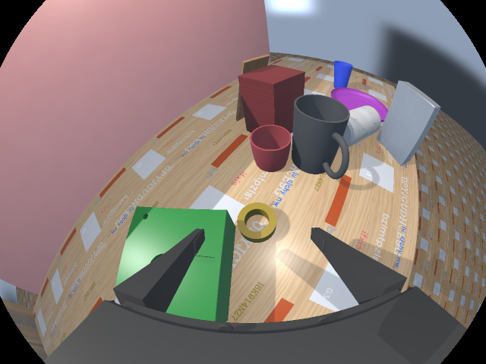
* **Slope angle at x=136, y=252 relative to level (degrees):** 0
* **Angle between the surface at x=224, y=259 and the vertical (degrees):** 1
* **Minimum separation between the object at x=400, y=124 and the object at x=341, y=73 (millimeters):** 234
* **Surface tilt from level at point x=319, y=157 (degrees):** 88
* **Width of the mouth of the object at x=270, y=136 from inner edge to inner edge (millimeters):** 60
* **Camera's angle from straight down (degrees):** 37
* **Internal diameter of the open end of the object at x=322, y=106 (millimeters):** 75
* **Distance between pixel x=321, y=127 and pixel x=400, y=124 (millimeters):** 218
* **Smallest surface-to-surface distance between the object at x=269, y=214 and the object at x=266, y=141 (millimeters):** 66
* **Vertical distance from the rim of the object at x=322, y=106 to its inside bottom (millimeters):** 101
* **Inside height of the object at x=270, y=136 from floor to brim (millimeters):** 51
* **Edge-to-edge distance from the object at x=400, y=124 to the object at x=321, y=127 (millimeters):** 152
